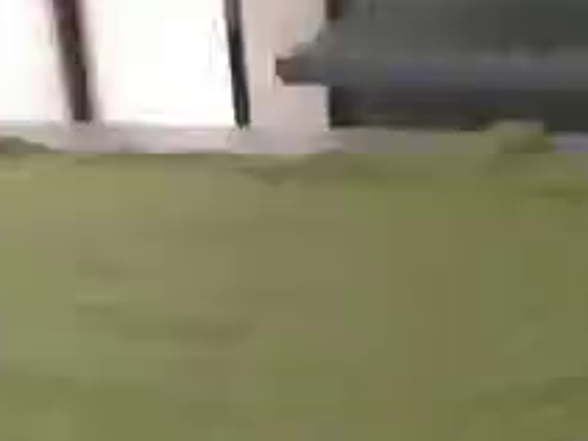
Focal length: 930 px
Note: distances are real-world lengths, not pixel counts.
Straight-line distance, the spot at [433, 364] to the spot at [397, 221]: 6.5 in.
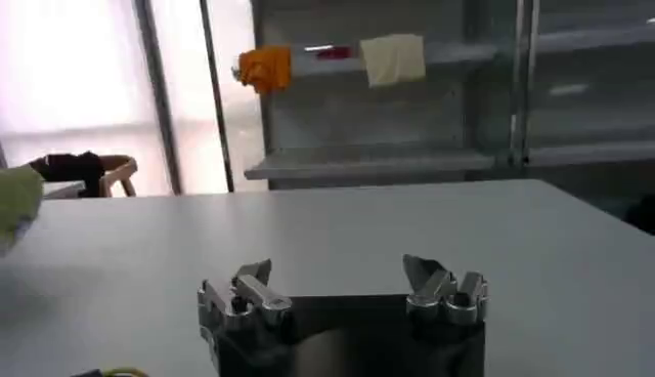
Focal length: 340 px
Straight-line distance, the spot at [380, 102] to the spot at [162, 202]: 41.4 in.
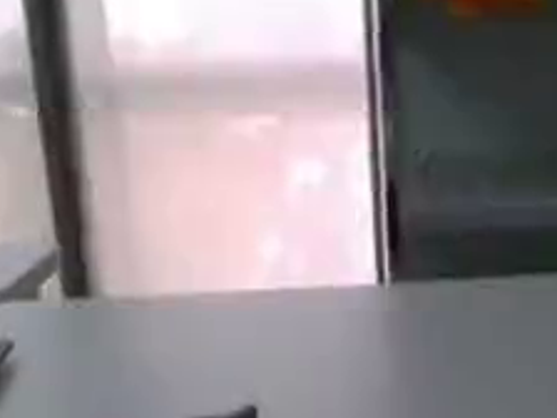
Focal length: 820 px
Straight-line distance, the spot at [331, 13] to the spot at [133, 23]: 16.5 in.
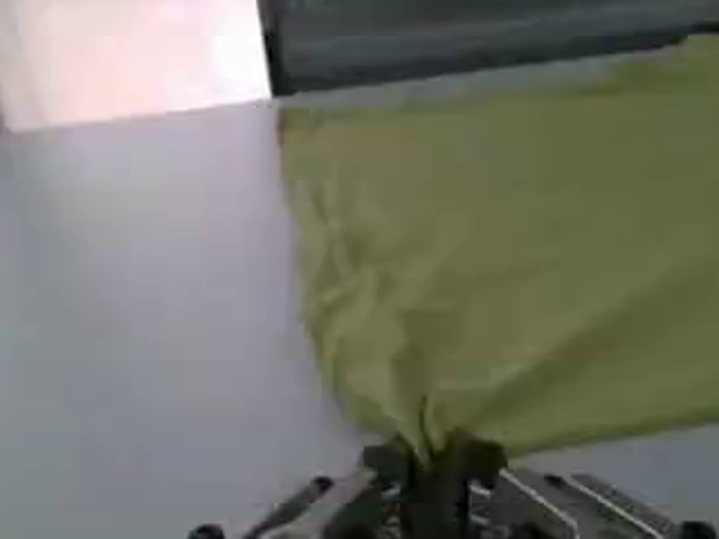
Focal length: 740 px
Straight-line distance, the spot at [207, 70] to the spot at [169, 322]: 58.0 in.
